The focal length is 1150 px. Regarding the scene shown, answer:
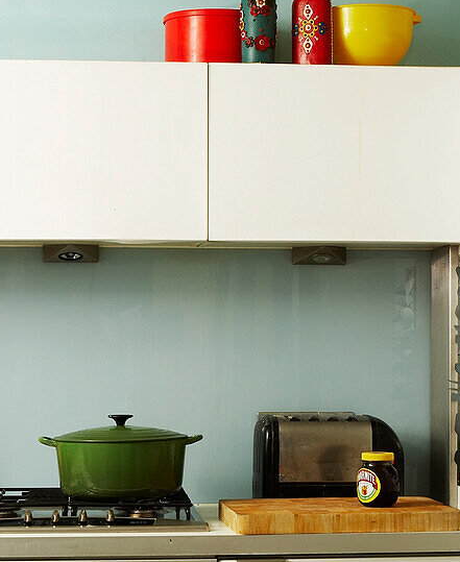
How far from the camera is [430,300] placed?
304 cm

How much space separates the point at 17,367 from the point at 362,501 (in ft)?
3.25

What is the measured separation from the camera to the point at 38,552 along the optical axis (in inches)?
93.3

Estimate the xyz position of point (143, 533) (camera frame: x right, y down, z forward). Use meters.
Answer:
(-0.18, 0.53, 2.41)

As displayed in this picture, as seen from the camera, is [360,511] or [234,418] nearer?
[360,511]

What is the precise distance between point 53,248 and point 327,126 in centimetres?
77

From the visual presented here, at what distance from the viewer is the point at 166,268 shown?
3.00 metres

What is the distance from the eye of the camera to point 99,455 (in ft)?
8.38

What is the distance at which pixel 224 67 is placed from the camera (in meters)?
2.70

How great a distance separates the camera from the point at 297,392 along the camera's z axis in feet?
9.86

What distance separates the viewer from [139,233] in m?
2.66

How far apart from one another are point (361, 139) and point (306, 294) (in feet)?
1.66

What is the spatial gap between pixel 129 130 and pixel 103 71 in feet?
0.48

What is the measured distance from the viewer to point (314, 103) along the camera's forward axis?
269 centimetres

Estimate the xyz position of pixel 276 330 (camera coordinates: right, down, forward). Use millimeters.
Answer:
(124, 129, 3015)

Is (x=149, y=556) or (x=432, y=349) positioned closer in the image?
(x=149, y=556)

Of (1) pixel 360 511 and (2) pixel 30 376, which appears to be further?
(2) pixel 30 376

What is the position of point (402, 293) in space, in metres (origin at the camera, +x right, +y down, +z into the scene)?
(0.46, 0.03, 3.03)

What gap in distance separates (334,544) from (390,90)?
106 cm

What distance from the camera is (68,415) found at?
297cm

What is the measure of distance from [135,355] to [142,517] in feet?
1.93
